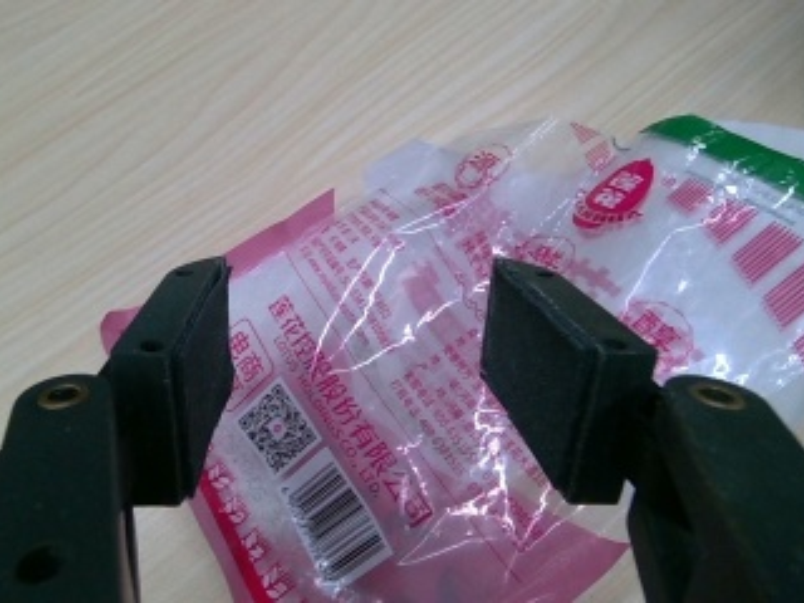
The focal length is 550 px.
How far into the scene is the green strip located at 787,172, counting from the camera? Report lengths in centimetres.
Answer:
15.6cm
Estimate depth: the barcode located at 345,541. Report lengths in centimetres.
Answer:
15.8cm
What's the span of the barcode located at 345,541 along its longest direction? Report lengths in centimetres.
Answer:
3.3cm
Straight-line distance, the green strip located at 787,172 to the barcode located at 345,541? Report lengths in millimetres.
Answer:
167mm
